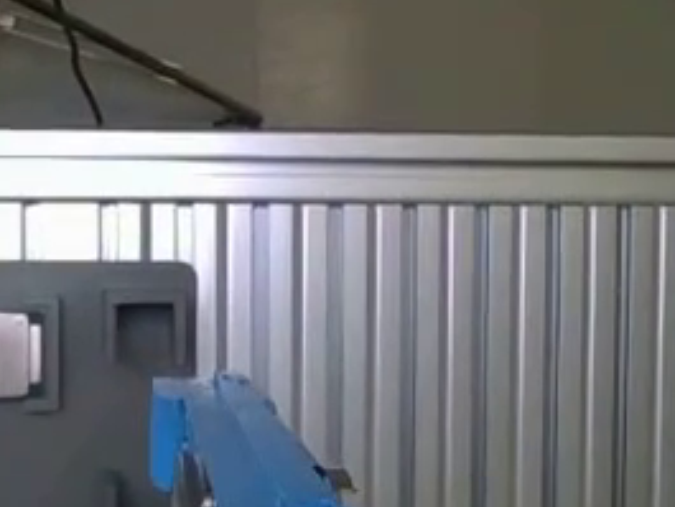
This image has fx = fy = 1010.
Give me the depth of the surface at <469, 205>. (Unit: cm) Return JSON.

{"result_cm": 56.4}

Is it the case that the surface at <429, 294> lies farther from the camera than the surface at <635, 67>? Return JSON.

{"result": false}

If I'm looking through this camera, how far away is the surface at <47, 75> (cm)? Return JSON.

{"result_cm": 123.0}

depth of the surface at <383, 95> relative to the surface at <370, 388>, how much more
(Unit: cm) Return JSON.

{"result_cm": 85.0}

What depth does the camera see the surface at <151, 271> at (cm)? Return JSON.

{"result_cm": 51.0}

